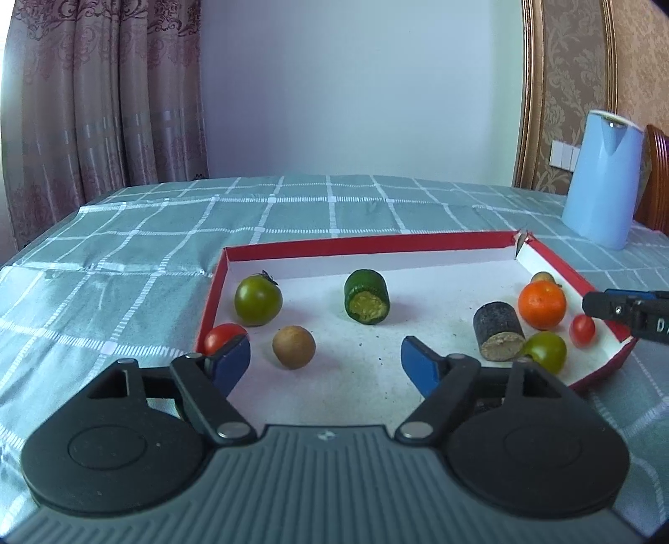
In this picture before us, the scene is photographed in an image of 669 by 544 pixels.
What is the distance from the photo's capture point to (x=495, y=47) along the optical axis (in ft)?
2.501

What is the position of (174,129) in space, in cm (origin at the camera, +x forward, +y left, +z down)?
(104.8, 59.9, -53.4)

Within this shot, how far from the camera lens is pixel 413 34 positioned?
82.9cm

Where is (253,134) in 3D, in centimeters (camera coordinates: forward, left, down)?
(114.3, 28.8, -51.6)

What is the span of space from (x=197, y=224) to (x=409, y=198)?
0.336 m

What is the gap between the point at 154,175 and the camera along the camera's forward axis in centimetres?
90.6

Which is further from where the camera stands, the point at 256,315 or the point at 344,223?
the point at 344,223

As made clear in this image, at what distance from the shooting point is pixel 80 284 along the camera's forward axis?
0.838ft

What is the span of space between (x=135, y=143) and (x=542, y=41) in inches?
54.08

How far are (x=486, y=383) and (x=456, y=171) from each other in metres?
1.103

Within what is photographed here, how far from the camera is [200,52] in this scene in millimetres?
994

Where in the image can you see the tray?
(368,242)

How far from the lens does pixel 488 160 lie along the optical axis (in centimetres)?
97.4

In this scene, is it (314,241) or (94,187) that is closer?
(314,241)

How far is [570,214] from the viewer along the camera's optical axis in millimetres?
436

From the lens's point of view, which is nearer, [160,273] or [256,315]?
[256,315]

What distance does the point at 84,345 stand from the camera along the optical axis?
0.186 m

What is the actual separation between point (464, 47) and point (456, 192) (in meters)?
0.696
